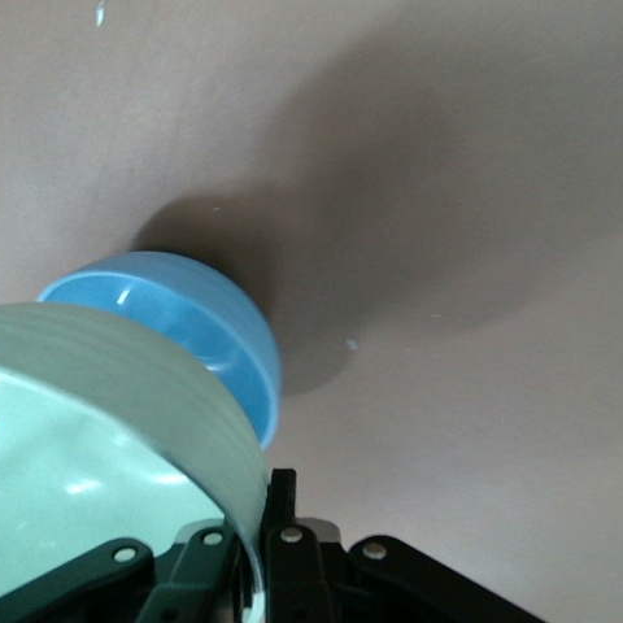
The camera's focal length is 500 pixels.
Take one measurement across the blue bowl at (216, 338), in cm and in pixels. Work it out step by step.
Real span ≈ 10.1 cm
Opposite edges: (94, 263), (279, 385)
Span in pixels = √((279 - 94)² + (385 - 263)²) = 222 px
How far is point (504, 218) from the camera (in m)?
0.212
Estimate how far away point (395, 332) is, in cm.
26.3
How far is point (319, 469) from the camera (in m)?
0.347
